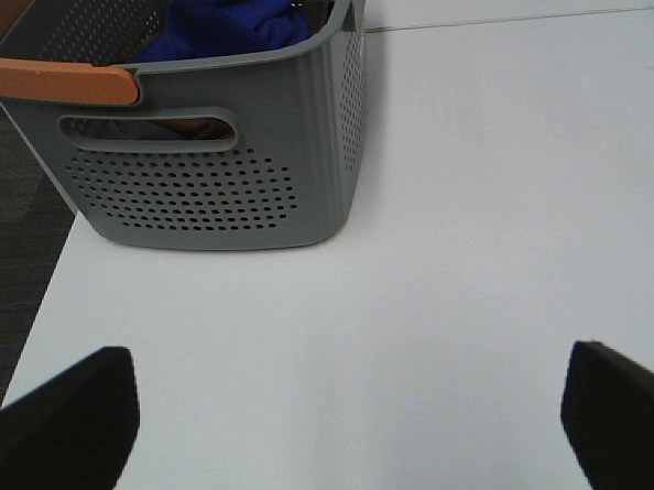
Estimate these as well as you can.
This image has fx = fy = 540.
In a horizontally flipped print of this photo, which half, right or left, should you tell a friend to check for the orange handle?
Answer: right
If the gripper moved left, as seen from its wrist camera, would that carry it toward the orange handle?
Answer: yes
